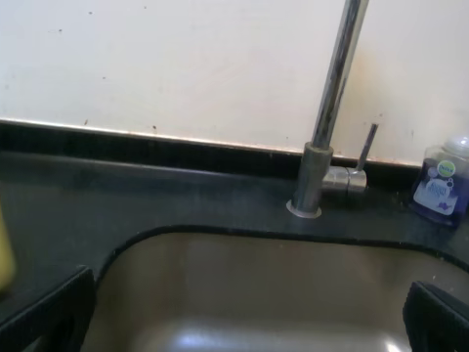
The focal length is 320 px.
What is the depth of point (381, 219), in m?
0.435
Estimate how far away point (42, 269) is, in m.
0.297
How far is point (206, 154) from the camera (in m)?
0.478
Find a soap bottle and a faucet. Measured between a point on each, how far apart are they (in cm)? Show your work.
Soap bottle: pixel (453, 170), depth ≈ 42.2 cm
Faucet: pixel (319, 176), depth ≈ 39.3 cm
Offset across the image ≈ 18.5 cm
Depth offset = 42.2 - 39.3 = 2.9 cm
Total distance = √(offset across the image² + depth offset²) = √(18.5² + 2.9²) = 18.7 cm
